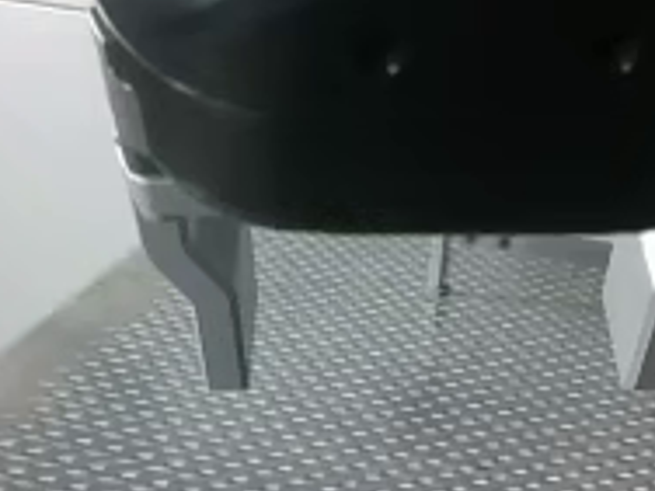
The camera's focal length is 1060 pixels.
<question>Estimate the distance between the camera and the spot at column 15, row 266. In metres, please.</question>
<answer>1.861 m</answer>
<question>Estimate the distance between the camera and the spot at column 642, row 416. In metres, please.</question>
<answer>0.684 m</answer>
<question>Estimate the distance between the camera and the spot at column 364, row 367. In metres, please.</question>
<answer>0.724 m</answer>
